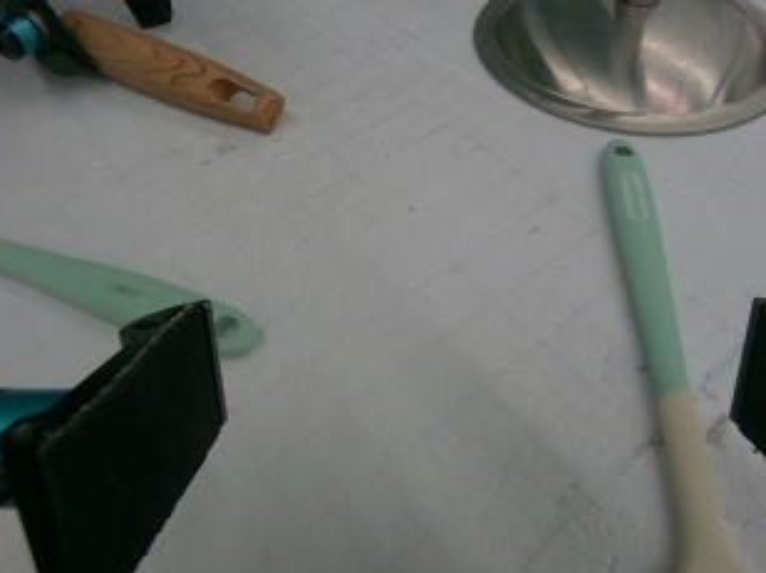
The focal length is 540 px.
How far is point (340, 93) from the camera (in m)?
0.239
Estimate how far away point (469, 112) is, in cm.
22.7
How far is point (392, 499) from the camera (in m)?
0.134
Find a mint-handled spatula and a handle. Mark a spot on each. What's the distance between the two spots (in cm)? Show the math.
Mint-handled spatula: at (110, 291), depth ≈ 16.6 cm
Handle: at (164, 70), depth ≈ 22.4 cm
Difference in the image plane ≈ 9.4 cm
Depth difference = 22.4 − 16.6 = 5.8 cm
Straight-line distance = √(difference in the image plane² + depth difference²) = √(9.4² + 5.8²) = 11.0 cm
